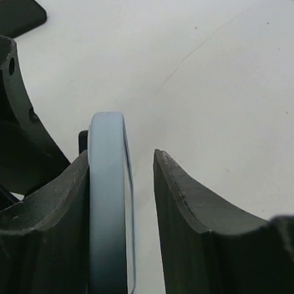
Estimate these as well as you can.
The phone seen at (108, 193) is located 4 cm from the end effector's fingertips.
